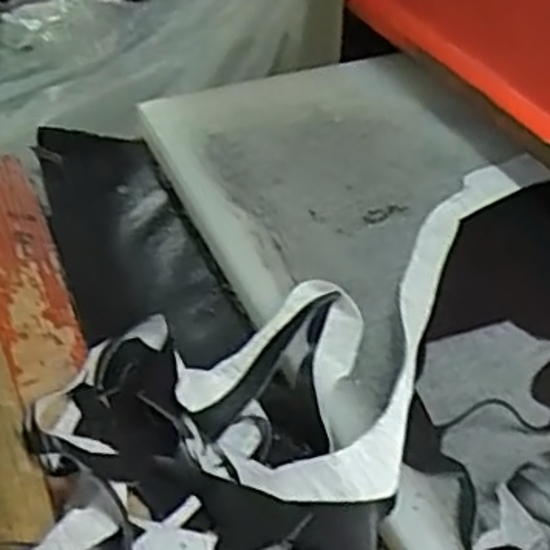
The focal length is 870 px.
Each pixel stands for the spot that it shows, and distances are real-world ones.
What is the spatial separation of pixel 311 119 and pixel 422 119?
116 mm

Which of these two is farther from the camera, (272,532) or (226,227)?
(226,227)

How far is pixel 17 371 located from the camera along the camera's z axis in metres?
0.657

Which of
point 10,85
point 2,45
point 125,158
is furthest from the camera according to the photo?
point 2,45

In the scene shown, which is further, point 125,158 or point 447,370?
point 125,158

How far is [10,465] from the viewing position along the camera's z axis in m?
0.549

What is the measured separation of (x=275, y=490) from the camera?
0.551 metres

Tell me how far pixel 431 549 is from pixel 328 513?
67mm

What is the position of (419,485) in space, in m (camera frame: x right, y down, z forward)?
(0.095, 0.139, 0.565)

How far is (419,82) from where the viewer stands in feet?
2.945

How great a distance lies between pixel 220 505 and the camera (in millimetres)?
565

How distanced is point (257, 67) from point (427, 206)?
318 mm

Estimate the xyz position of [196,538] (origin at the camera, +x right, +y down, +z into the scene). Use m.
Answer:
(-0.049, 0.166, 0.540)

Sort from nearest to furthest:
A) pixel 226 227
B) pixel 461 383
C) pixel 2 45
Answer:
1. pixel 461 383
2. pixel 226 227
3. pixel 2 45

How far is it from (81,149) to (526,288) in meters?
0.459

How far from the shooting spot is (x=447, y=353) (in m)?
0.658

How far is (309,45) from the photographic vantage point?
980mm

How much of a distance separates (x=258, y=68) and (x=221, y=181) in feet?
0.771

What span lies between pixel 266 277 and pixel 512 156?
290 millimetres

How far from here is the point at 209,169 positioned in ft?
2.756

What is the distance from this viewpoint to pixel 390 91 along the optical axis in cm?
92.3

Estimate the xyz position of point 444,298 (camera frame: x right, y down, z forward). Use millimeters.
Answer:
(136, 19, 697)

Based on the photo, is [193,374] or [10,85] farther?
[10,85]
